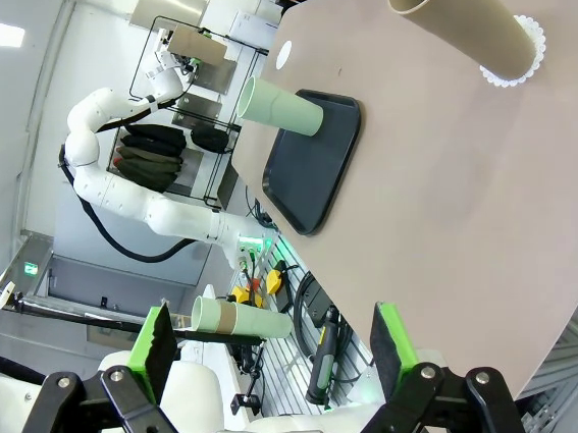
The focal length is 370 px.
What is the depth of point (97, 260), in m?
4.325
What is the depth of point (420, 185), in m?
0.438
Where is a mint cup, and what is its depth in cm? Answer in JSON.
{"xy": [264, 103], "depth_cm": 66.6}
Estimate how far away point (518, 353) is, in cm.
25.9
